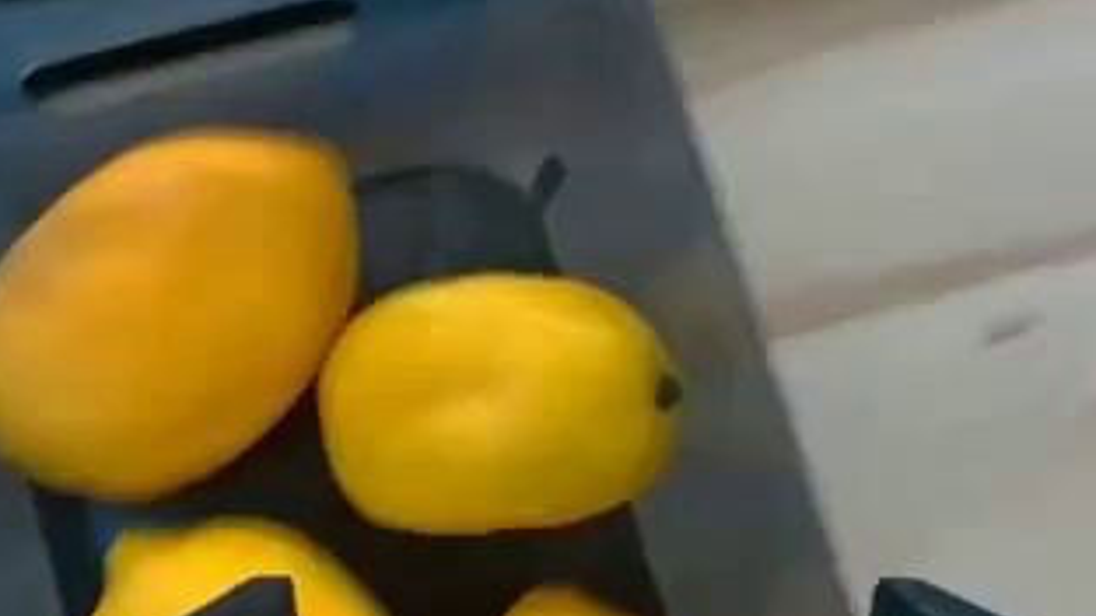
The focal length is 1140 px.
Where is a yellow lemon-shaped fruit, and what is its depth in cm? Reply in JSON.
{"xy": [162, 306], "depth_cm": 19.1}
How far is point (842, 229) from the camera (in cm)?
25.9
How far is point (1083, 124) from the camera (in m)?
0.266
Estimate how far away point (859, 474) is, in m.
0.252
